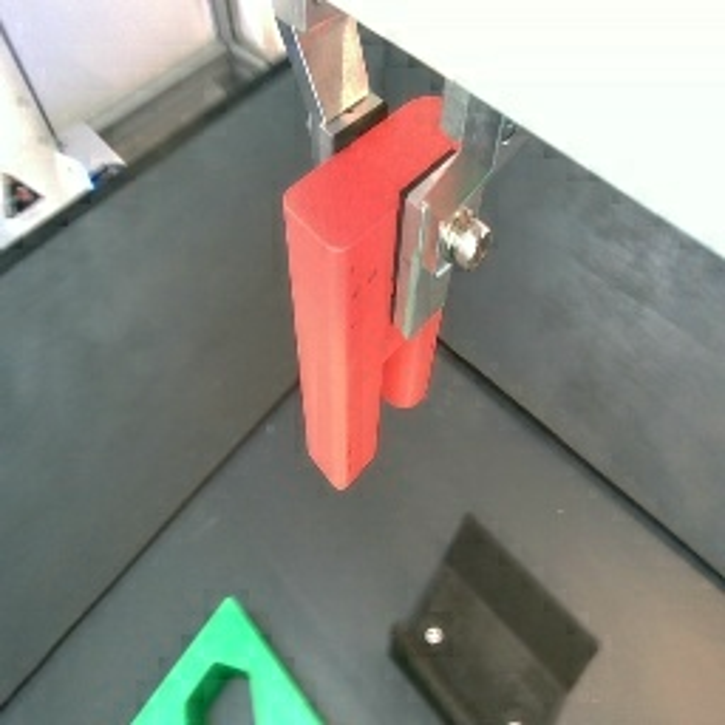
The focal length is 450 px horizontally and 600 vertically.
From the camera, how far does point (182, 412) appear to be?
421mm

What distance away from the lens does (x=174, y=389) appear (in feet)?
1.36

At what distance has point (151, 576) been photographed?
40.0 cm

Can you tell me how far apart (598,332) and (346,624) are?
305mm

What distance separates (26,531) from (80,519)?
1.48 inches

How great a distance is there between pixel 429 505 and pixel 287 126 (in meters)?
0.33

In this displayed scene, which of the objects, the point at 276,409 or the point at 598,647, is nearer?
the point at 598,647

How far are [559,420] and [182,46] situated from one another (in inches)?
34.79

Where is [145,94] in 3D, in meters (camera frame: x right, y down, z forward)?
(-0.394, -0.385, 0.832)

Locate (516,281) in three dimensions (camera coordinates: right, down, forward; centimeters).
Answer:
(16.7, -6.5, 45.3)

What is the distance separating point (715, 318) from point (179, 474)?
0.48 m

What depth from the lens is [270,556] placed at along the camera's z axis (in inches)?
15.92

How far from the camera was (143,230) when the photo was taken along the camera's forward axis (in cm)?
39.9

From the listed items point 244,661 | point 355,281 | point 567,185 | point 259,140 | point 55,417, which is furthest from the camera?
point 259,140

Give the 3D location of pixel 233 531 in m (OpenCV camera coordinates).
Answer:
(-0.113, 0.117, 0.416)

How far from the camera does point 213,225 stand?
0.43 m

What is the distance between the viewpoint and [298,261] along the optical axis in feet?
0.42

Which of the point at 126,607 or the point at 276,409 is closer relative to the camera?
the point at 126,607

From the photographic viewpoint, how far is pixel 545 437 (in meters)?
0.45

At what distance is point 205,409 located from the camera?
17.02 inches

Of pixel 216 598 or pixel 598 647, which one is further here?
pixel 216 598

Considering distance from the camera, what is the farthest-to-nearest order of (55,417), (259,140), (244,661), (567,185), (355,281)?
(259,140) → (567,185) → (55,417) → (244,661) → (355,281)

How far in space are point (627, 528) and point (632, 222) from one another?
20.8cm
